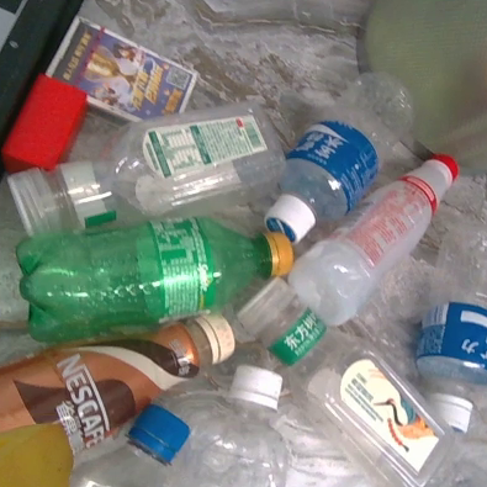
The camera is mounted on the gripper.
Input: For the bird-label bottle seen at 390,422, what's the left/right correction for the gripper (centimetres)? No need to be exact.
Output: 5 centimetres to the right
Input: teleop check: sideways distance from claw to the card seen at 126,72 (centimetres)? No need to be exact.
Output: 13 centimetres to the left
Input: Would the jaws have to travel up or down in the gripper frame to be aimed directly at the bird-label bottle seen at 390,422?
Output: down
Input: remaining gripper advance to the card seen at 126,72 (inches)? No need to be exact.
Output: 11 inches
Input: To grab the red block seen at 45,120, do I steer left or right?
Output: left
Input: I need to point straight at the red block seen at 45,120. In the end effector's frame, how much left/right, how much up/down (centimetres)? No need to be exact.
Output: 16 centimetres to the left, then 3 centimetres up
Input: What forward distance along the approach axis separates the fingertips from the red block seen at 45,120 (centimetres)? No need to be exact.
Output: 23 centimetres
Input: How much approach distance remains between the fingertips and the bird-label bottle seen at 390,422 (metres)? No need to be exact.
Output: 0.16 metres
